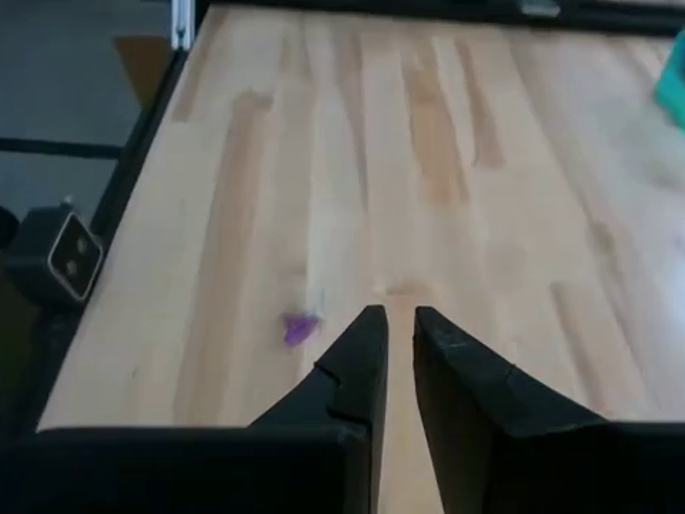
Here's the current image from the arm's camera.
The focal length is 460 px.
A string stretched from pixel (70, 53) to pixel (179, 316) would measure 2200 mm.
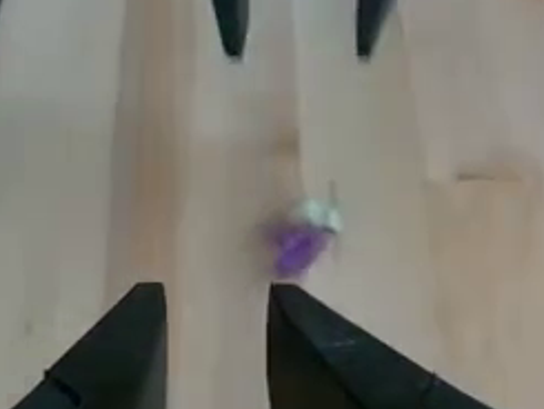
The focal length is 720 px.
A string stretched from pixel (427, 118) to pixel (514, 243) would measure 61 mm.
